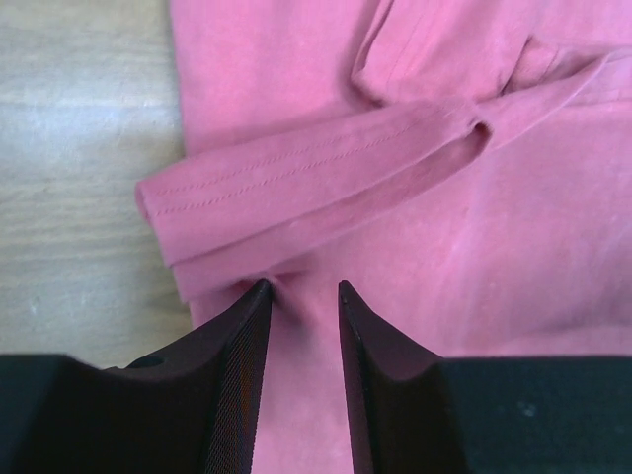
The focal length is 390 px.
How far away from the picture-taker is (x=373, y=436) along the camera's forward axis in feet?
0.204

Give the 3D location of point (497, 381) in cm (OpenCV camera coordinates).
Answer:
(1.5, 1.2, 3.3)

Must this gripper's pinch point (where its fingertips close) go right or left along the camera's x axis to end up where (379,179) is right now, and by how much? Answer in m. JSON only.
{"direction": "right", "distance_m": 0.031}

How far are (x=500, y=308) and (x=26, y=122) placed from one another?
0.744 feet

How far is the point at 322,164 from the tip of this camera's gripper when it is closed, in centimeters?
5.0

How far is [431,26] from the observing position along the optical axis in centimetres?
16.6

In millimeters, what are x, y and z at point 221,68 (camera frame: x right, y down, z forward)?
(-37, -67, 148)

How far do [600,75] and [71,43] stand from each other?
0.236m

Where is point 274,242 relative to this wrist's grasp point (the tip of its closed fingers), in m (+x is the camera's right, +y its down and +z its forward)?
(-0.011, -0.018, 0.003)

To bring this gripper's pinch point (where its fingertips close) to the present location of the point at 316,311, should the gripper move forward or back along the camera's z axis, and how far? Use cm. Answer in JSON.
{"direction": "forward", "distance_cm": 2.3}

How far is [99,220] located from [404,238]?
0.423ft

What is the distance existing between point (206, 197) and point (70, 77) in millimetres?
65

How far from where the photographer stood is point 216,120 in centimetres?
15.1

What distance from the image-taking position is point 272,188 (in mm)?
146

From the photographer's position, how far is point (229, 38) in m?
0.147

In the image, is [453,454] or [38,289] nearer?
[453,454]

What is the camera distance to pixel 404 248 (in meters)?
0.180

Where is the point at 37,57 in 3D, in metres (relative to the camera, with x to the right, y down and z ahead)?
(-0.098, -0.064, 0.133)

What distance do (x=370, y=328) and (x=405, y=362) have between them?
0.89 inches

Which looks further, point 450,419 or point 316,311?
point 316,311

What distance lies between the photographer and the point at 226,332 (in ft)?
0.309

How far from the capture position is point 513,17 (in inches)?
6.85

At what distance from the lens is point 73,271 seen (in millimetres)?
151

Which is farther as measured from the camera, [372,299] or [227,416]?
[372,299]

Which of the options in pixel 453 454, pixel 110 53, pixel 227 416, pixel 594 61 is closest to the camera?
pixel 453 454

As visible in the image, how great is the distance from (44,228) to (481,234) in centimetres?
19.1

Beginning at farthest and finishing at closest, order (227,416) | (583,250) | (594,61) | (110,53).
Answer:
1. (583,250)
2. (594,61)
3. (110,53)
4. (227,416)
